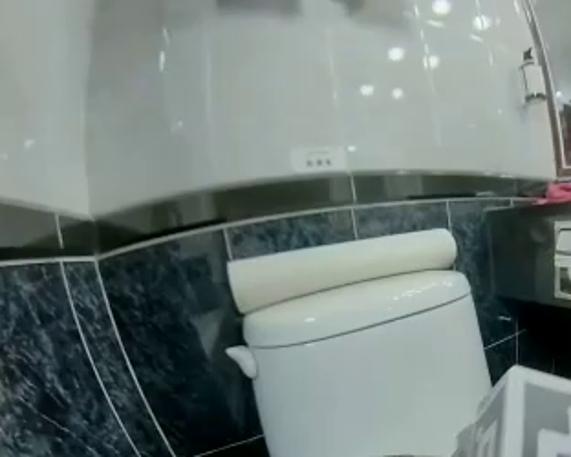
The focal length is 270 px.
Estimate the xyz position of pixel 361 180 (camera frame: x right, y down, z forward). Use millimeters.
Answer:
(139, -97, 535)

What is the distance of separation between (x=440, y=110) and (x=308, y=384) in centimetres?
62.6

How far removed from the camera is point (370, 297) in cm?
33.9

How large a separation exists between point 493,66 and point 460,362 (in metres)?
0.786

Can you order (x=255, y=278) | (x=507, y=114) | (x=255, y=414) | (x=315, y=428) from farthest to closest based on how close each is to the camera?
(x=507, y=114) → (x=255, y=414) → (x=255, y=278) → (x=315, y=428)

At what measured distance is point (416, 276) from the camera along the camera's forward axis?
421mm

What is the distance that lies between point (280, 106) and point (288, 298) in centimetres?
34.2

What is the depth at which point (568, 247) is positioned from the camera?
350mm

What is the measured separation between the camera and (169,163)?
1.654ft

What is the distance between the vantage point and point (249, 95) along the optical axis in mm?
528

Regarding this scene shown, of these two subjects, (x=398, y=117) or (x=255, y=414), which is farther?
(x=398, y=117)

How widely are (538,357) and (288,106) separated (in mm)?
994

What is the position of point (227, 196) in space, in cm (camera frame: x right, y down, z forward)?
(-9.6, -5.4, 50.8)

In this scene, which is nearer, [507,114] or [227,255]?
[227,255]

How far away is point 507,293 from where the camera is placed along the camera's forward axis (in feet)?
1.664

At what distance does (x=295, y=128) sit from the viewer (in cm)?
53.2

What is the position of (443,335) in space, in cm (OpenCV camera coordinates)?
(21.4, 14.3, 32.0)

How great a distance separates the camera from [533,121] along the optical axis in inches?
24.39

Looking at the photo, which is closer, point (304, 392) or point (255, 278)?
point (304, 392)

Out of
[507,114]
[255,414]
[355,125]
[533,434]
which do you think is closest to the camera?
[533,434]

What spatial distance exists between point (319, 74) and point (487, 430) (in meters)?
0.611

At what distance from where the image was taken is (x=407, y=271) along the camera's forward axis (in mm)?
462

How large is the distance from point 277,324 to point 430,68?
0.644 m
